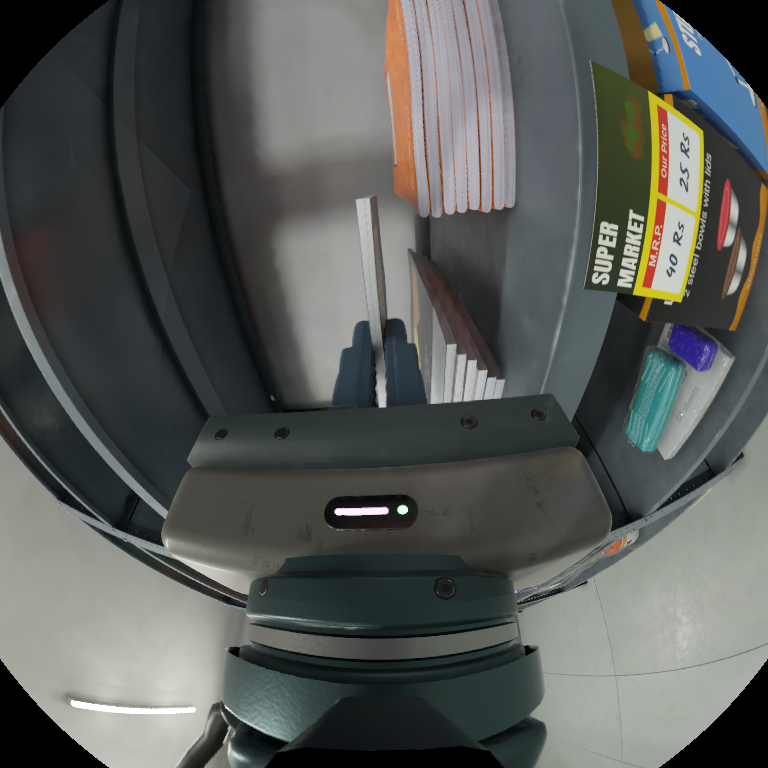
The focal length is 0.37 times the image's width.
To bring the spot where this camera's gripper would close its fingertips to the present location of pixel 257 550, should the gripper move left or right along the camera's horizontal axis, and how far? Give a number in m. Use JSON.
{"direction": "left", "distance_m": 0.024}

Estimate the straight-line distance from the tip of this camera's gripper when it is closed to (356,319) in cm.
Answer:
38.4

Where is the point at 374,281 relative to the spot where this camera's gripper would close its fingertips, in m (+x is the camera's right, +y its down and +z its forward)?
(-0.002, -0.015, -0.046)

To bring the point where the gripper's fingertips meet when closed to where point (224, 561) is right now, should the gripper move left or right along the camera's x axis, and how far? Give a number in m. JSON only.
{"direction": "left", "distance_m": 0.032}

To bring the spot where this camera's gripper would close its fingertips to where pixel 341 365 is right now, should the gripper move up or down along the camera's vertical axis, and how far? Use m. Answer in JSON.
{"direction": "down", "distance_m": 0.020}

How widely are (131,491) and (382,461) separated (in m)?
0.82

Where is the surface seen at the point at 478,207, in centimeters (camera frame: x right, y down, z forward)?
(5.4, -10.1, 13.5)

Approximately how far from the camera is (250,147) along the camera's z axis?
0.32 metres

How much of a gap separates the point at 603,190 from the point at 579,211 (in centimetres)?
1.6

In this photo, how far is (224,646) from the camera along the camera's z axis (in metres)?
1.50

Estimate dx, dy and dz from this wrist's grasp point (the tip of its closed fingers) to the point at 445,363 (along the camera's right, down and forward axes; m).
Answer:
(0.044, 0.014, 0.029)

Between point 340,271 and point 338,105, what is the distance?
29.8 cm

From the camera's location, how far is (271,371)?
0.60 m

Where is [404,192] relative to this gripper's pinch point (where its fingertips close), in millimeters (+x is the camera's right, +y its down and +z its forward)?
(19, -130, 37)

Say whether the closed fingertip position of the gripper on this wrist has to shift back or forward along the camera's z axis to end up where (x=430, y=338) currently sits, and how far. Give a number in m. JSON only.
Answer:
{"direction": "forward", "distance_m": 0.103}

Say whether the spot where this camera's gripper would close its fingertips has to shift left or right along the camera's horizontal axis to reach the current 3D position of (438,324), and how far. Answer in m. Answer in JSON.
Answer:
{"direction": "right", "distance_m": 0.043}

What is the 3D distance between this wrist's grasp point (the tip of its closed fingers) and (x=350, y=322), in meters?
0.39

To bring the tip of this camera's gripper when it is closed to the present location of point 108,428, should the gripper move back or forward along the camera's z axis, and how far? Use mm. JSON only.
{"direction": "forward", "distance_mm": 36}

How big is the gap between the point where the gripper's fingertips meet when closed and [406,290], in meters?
0.36

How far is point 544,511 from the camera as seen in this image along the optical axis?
0.05 m
